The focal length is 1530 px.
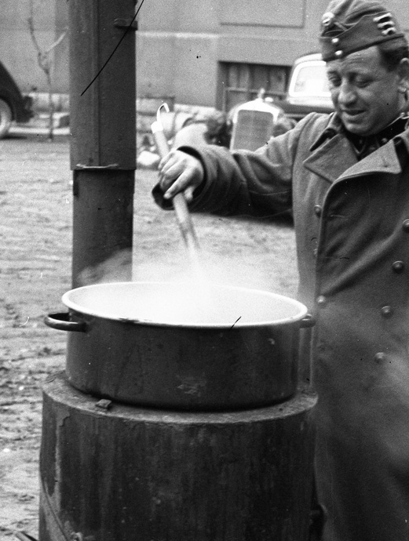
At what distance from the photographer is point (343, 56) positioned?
141 inches

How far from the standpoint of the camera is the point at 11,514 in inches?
227

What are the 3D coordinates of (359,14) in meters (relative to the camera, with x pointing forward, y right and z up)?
(3.56, 0.36, 0.60)

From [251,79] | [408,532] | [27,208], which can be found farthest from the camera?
[251,79]

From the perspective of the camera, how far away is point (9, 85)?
24326 millimetres

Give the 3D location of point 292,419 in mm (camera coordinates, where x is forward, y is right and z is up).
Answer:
(3203, 185, -313)

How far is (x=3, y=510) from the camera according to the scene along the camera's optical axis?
582 centimetres

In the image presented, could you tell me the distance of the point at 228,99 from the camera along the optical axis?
2655 centimetres

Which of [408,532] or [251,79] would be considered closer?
[408,532]

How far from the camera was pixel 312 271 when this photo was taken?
12.6 ft

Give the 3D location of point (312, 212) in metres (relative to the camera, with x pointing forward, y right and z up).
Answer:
(3.79, 0.27, 0.15)

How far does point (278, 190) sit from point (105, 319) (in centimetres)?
91

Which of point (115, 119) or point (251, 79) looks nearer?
point (115, 119)

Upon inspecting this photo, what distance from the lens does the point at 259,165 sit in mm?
3872

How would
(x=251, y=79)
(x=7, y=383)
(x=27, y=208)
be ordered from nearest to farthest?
(x=7, y=383) → (x=27, y=208) → (x=251, y=79)

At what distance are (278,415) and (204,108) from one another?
23.6 meters

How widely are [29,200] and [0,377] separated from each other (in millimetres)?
7819

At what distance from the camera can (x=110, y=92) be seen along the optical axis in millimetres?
3589

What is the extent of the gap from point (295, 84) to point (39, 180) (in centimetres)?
315

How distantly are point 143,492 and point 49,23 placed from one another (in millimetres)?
26871

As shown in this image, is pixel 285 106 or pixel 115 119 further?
pixel 285 106

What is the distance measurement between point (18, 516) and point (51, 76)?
2404 cm

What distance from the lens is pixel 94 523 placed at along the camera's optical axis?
3.11 m
